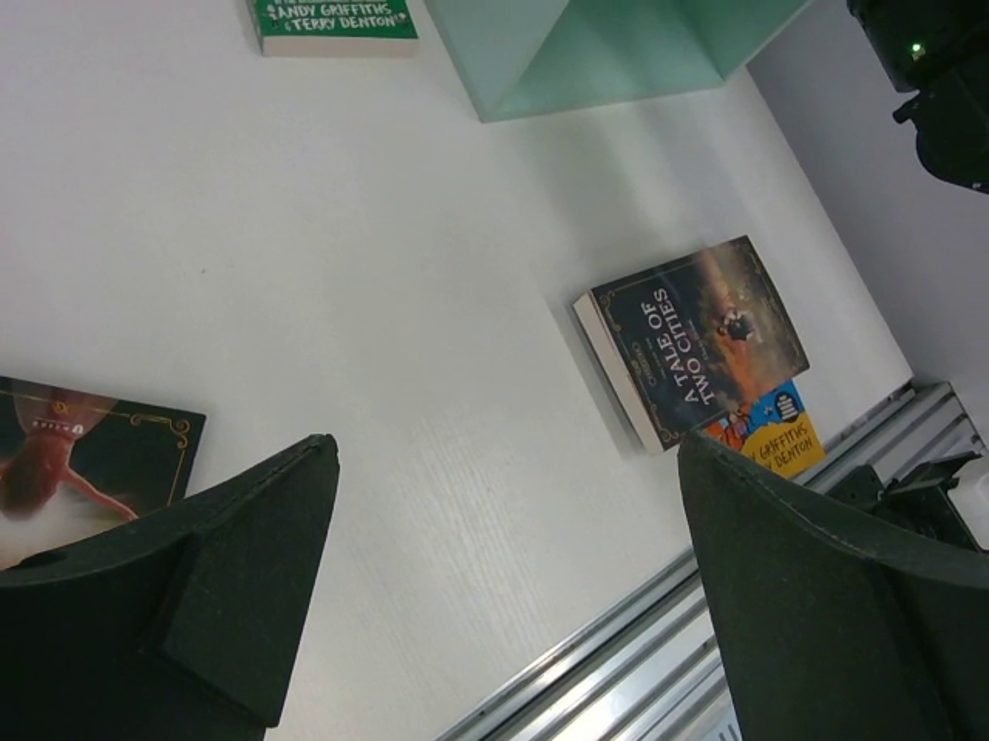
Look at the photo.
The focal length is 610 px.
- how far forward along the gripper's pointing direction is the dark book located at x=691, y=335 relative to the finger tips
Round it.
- Around 0.29 metres to go.
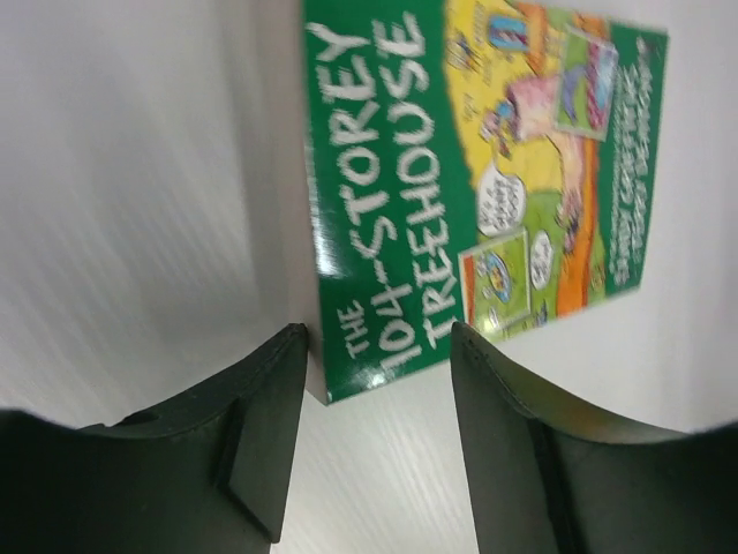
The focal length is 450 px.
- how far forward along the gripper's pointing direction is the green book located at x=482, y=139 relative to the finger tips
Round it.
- Around 0.06 metres to go.
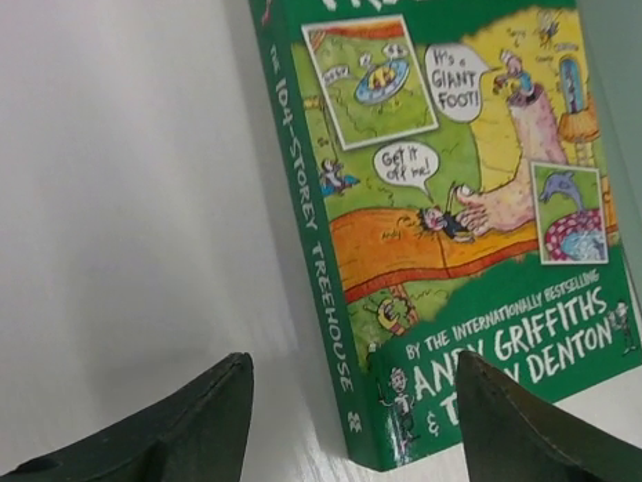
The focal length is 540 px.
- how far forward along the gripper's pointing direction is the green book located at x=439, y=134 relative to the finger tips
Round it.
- Around 0.07 metres to go.
